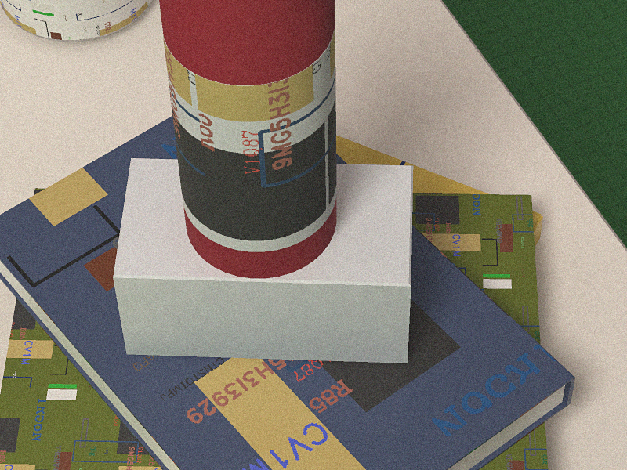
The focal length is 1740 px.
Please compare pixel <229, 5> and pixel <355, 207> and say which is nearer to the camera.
The nearer one is pixel <229, 5>.

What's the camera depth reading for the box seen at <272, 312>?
605 mm, roughly.

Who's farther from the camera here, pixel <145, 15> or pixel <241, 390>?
Pixel <145, 15> is further away.

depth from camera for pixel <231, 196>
558 mm from the camera.

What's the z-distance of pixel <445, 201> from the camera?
About 697 mm from the camera.

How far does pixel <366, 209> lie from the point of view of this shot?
About 610 mm.

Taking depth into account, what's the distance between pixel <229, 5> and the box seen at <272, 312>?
Somewhere around 142 mm.

